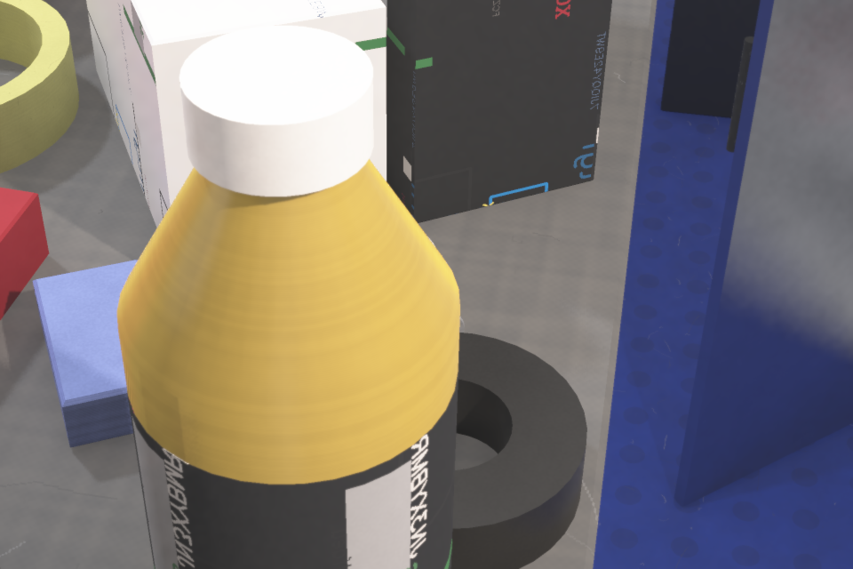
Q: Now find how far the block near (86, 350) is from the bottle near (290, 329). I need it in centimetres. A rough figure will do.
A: I'd say 16 cm.
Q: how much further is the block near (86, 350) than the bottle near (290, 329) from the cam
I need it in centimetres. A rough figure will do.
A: Just about 15 cm.
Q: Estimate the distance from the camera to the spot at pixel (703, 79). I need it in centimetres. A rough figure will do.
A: Around 200 cm.
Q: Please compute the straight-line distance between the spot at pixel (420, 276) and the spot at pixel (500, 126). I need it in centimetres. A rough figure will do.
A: About 20 cm.
